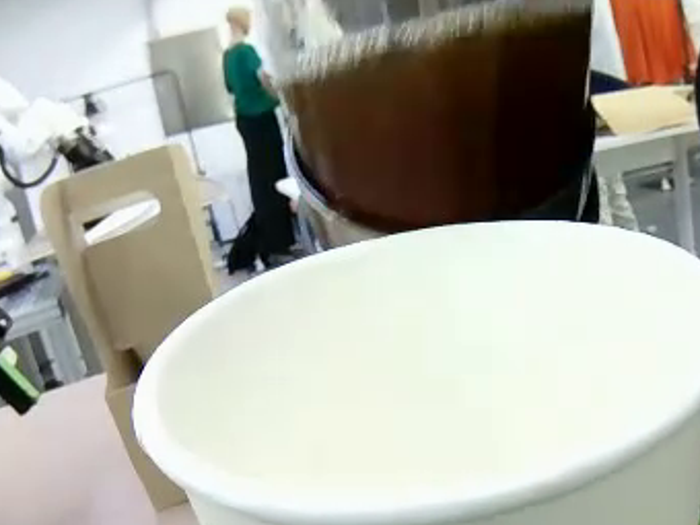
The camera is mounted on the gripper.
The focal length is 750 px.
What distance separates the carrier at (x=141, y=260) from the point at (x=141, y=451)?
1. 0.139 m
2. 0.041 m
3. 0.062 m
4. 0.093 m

1.

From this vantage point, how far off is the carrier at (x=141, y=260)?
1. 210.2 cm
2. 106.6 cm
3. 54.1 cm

3.

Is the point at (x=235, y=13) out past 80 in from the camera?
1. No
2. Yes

2.

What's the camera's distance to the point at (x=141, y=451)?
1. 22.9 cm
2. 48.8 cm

2.

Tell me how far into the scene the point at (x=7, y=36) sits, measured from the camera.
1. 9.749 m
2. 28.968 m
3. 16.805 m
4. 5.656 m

4.

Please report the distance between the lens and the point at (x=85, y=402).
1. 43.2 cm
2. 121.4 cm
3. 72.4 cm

3.

